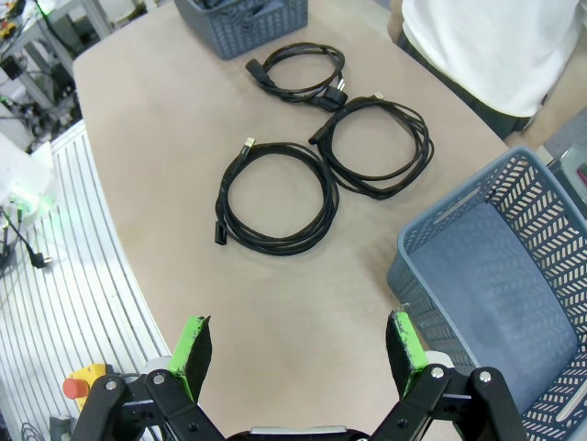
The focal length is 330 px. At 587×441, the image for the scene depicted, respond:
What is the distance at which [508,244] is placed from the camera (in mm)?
404

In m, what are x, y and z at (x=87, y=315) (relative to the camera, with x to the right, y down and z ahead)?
(-0.416, 0.178, 0.567)

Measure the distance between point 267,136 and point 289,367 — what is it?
33.5cm

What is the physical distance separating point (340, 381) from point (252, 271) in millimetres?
178

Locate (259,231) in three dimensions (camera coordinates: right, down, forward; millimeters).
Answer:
(-47, 5, 446)

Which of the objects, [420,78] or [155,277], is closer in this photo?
[155,277]

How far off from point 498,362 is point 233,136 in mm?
507

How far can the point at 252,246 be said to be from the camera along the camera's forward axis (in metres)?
0.430

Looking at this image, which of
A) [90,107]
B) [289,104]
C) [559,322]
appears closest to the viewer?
[559,322]

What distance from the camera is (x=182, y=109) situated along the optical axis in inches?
21.30

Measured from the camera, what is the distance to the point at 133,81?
1.934 ft

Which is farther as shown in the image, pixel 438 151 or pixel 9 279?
pixel 9 279

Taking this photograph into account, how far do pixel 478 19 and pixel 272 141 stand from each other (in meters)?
0.387

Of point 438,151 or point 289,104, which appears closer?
point 438,151

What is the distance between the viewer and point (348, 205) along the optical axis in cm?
44.9

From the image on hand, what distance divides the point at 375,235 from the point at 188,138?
0.333 m

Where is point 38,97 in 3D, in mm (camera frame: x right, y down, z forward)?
(-1389, -701, 1327)

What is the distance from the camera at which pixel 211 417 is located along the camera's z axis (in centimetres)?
36.1

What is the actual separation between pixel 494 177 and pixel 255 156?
0.332m

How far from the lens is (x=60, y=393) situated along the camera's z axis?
505 mm

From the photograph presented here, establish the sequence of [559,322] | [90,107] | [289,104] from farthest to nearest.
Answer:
[90,107] → [289,104] → [559,322]

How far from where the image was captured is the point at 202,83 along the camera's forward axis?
1.844ft

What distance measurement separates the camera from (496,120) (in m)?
0.492
